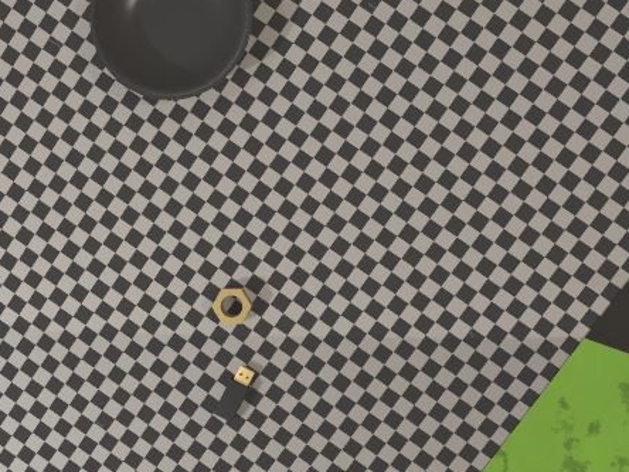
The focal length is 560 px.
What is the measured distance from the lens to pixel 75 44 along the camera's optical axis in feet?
1.392

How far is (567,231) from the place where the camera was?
429 mm

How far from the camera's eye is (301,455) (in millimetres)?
424

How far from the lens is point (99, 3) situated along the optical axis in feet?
1.316

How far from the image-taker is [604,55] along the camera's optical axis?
1.412 ft

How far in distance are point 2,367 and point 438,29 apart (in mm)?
420

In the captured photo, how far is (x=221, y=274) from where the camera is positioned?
42.5cm

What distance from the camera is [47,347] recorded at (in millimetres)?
422

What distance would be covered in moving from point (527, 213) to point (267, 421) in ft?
0.816

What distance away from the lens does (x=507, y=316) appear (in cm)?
42.8

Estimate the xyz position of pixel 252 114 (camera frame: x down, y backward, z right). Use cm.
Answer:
(-9.1, -42.6, -4.7)

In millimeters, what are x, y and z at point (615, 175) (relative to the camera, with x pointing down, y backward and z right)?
(-43, -430, 216)
